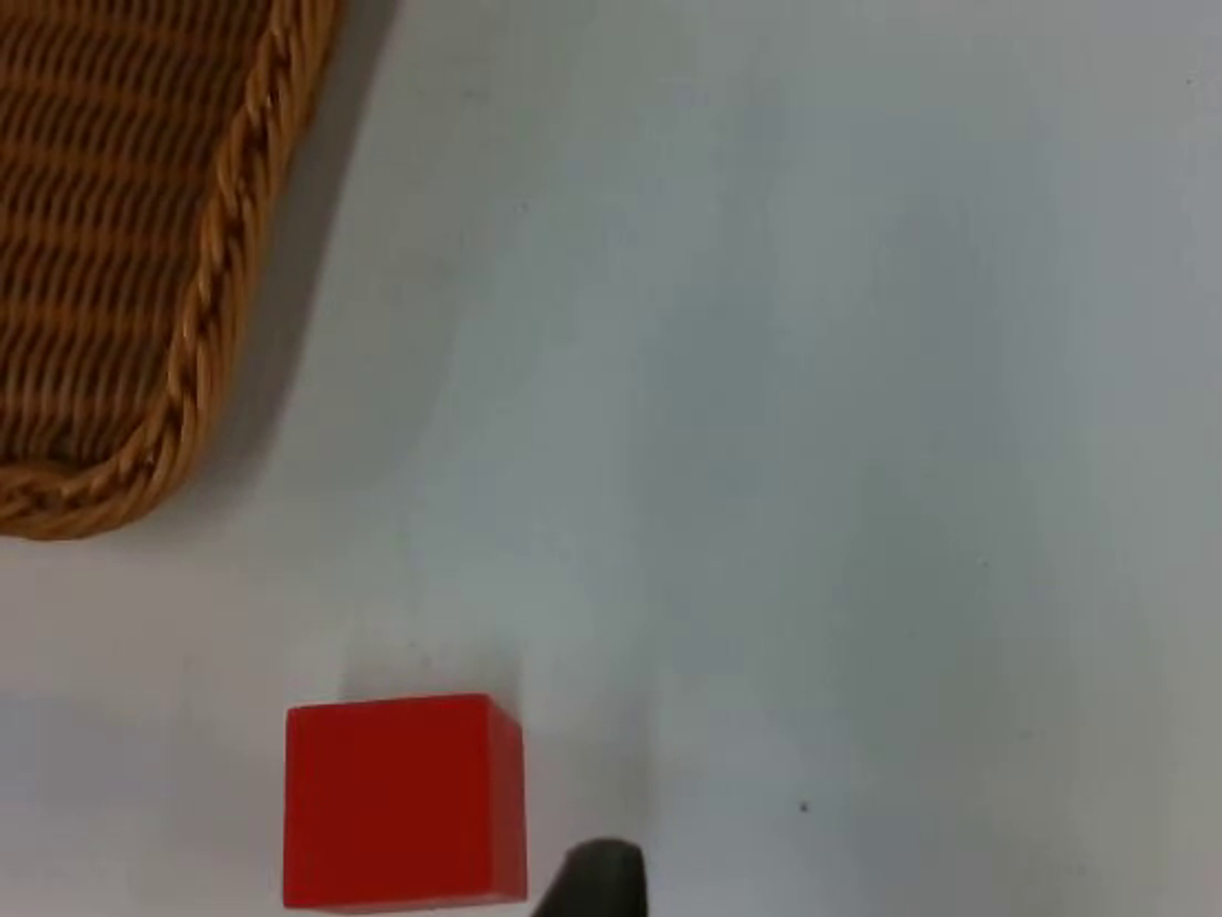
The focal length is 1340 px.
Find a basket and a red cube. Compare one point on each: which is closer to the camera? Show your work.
Basket: pixel (156, 116), depth ≈ 42.2 cm
Red cube: pixel (406, 818), depth ≈ 31.8 cm
Depths: 31.8 < 42.2
Closer to the camera: red cube
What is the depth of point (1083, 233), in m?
0.411
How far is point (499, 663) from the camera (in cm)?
38.0
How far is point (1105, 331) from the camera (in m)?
0.401
